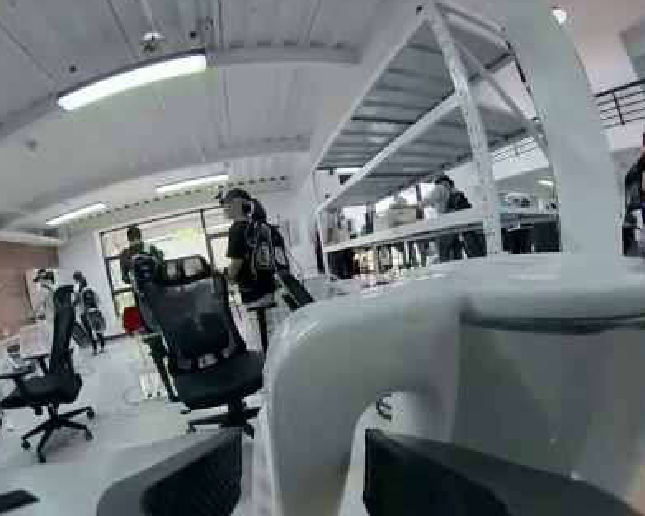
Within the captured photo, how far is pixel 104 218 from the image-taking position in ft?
12.709

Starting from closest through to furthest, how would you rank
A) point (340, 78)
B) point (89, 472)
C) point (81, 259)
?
point (89, 472)
point (340, 78)
point (81, 259)

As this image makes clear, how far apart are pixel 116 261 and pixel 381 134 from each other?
4.981 m

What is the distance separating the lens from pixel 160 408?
145.6cm

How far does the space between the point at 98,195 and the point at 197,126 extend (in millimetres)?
2248

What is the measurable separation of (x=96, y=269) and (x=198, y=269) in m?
4.337

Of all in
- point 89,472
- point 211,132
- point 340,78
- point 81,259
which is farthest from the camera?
point 81,259

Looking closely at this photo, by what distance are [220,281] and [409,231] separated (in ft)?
3.793

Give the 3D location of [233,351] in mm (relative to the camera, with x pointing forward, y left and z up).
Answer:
(1377, 543, -564)

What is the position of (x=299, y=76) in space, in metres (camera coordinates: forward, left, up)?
(2.411, 0.203, 1.914)

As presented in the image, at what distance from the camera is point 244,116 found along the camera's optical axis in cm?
291.9

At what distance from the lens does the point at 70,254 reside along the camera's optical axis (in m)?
3.606

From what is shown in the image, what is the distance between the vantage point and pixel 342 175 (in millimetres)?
5741

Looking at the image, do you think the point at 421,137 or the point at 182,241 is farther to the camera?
the point at 182,241

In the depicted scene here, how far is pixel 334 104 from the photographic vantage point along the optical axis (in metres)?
2.832

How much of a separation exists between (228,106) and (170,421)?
124.91 inches

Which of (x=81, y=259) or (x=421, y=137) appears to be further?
(x=81, y=259)

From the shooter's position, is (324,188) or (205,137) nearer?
(205,137)

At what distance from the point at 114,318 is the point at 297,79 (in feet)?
17.093

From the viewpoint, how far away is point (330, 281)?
95.88 inches

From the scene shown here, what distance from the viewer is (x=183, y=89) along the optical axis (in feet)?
6.941

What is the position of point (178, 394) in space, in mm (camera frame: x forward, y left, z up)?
(869, 626, -580)

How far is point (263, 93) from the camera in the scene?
8.413ft
